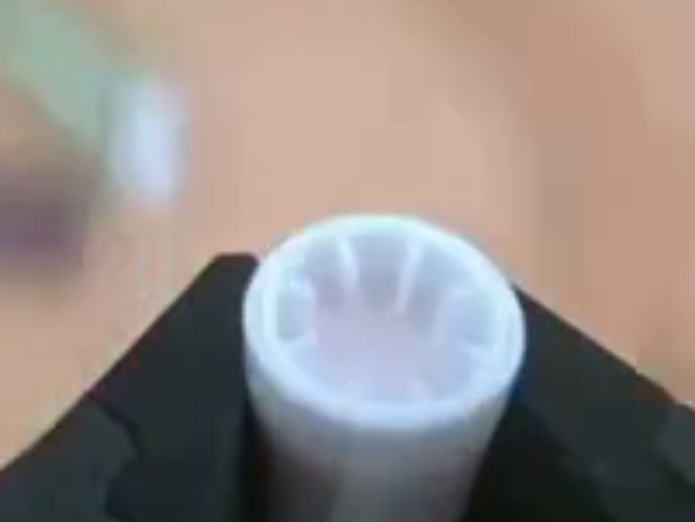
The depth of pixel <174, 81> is 11.7 inches.
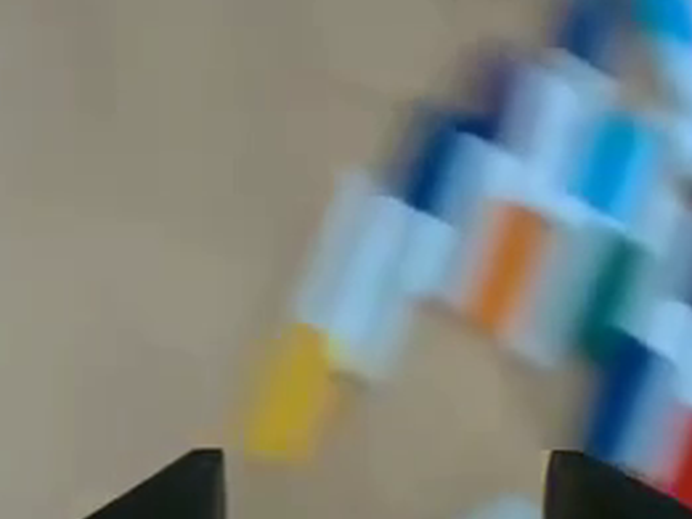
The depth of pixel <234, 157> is 10.0 inches.
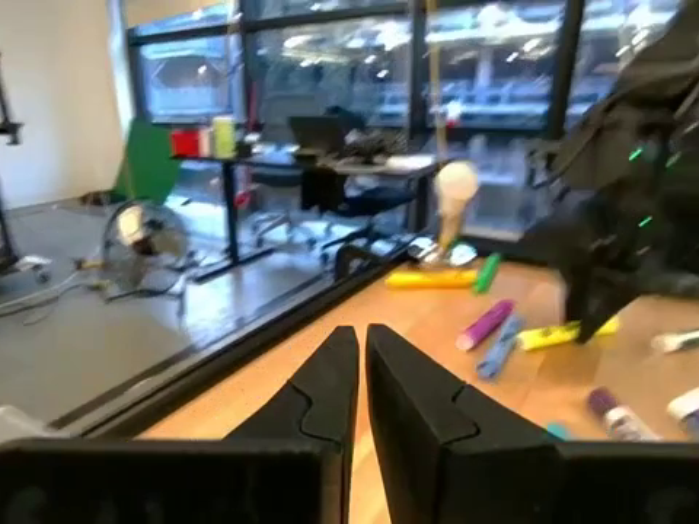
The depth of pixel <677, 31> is 18.9 inches.
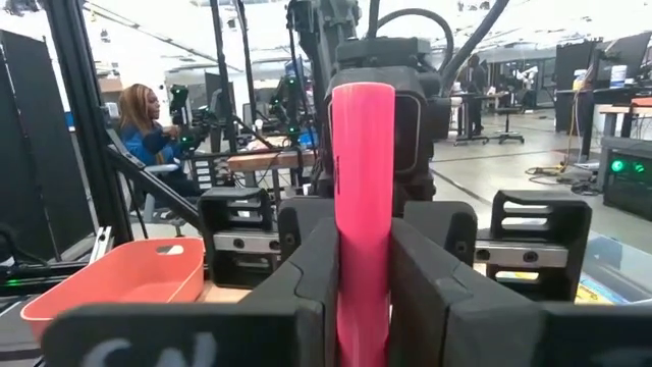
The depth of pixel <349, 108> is 3.5 inches.
